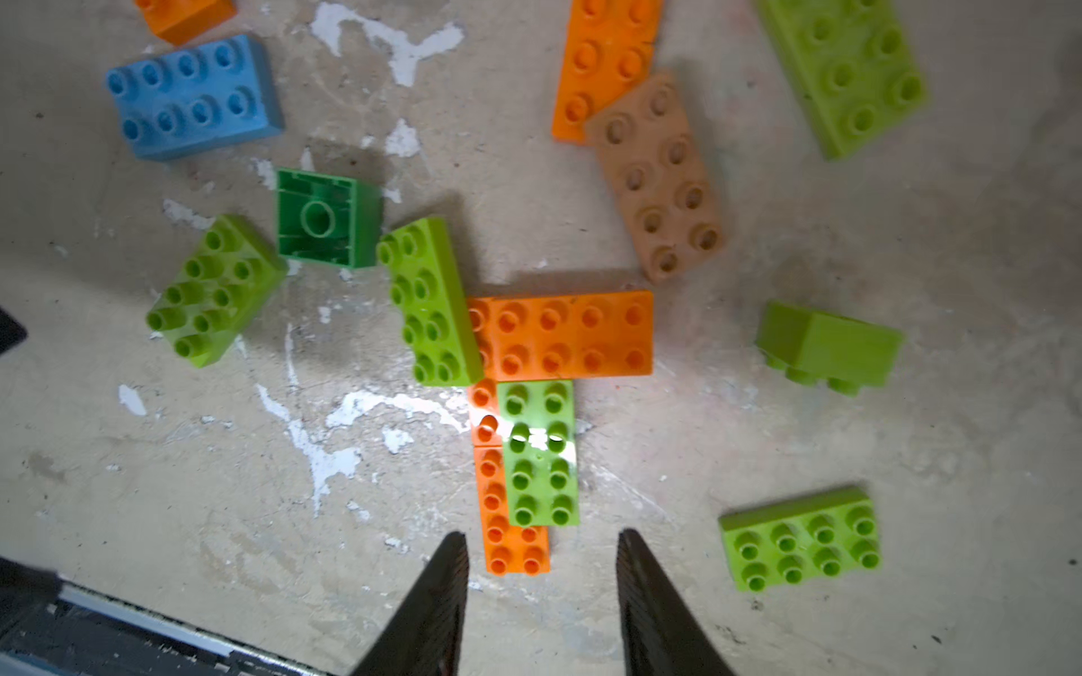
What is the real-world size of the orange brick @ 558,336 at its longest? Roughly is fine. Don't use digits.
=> seven centimetres
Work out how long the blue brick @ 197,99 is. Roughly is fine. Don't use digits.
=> six centimetres
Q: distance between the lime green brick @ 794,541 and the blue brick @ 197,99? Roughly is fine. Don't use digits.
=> thirty centimetres
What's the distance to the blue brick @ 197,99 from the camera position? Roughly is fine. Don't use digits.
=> fifteen centimetres
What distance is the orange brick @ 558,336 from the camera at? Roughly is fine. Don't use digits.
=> fifteen centimetres
